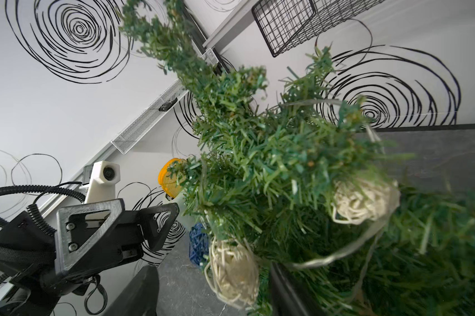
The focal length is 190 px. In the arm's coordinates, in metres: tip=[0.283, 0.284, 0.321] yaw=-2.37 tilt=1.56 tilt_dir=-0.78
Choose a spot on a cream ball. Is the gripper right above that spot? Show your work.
Cream ball: at (232, 274)
Spot straight below the gripper: (220, 278)
Error right in the image ≈ 0.006 m
Error up in the image ≈ 0.001 m
Image right, in the arm's axes = (cos(yaw), sin(yaw)) = (cos(-2.37), sin(-2.37)) = (-0.717, -0.697)
Image up, in the arm's axes = (-sin(yaw), cos(yaw)) = (0.697, -0.717)
Move = error right * image right + error up * image up = 0.006 * (-0.717, -0.697) + 0.001 * (0.697, -0.717) = (-0.004, -0.005) m
Target = tip + move = (0.283, 0.284) + (-0.004, -0.005) = (0.279, 0.279) m
Distance to move = sqrt((-0.004)^2 + (-0.005)^2) = 0.006 m
Lined up (within 0.02 m)? 0.006 < 0.02, so yes
